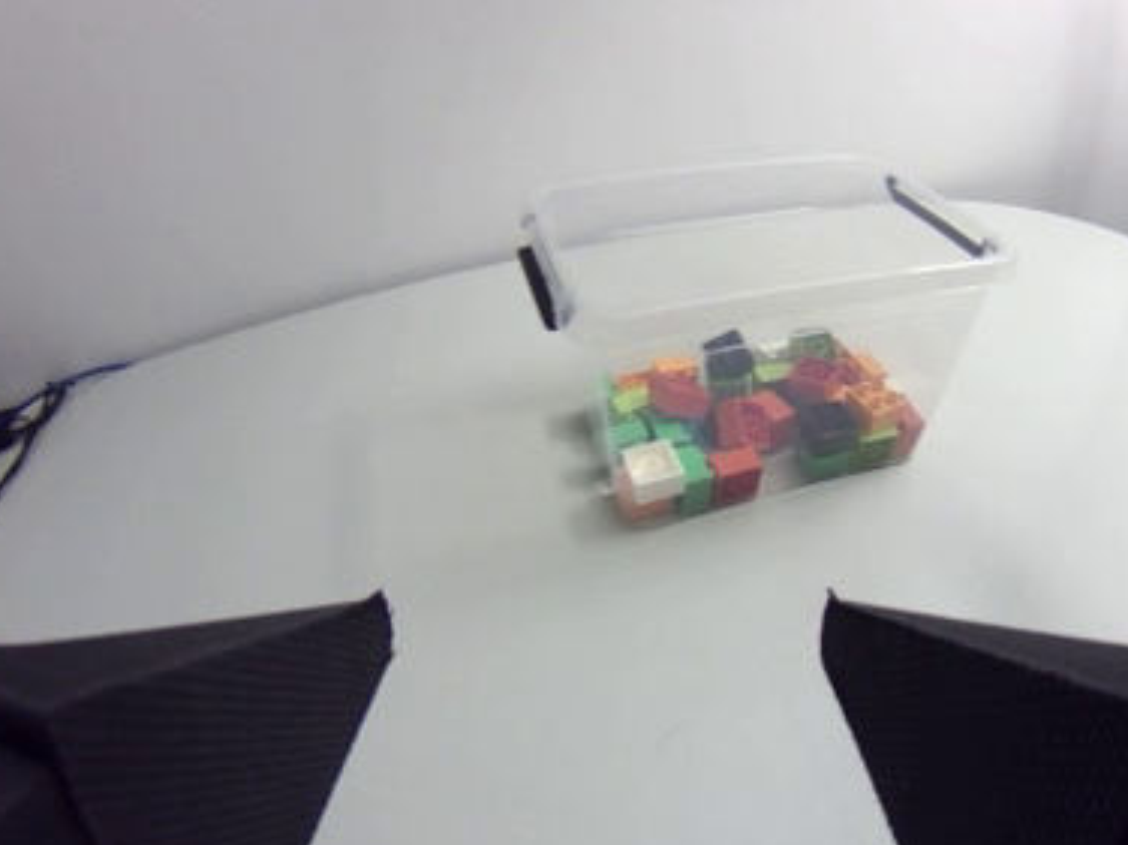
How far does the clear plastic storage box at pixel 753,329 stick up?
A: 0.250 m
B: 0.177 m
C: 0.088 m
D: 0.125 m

B

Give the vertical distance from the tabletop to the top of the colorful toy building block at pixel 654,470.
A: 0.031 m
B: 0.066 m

B

